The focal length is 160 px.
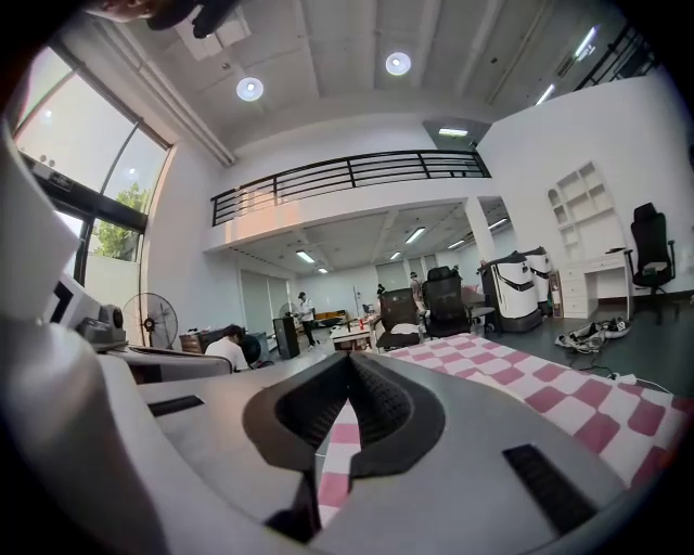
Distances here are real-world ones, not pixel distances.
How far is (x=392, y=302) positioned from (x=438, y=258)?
16.265 feet

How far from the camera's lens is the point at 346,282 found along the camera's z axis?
5.964 metres

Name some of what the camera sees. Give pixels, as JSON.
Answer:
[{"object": "checked cloth", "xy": [542, 389]}]

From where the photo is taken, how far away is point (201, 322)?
2.338 metres

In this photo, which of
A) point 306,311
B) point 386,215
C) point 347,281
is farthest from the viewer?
point 347,281

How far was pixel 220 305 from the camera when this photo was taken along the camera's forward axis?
9.643ft

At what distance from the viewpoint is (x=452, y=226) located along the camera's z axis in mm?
4228

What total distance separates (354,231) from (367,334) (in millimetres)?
2395

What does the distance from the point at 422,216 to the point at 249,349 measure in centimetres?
431.8

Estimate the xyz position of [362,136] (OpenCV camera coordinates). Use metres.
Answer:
(0.303, -2.971, 2.975)

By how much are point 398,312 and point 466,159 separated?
3.730 meters

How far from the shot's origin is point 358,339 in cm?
263.0

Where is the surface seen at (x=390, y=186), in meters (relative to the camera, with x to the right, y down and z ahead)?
(0.721, -1.469, 2.594)

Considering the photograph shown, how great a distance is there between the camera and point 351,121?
9.882 feet

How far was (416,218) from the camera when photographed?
3653 mm

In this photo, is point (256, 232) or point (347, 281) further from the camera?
point (347, 281)

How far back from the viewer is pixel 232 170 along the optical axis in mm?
3094

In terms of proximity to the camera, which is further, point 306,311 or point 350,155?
point 306,311
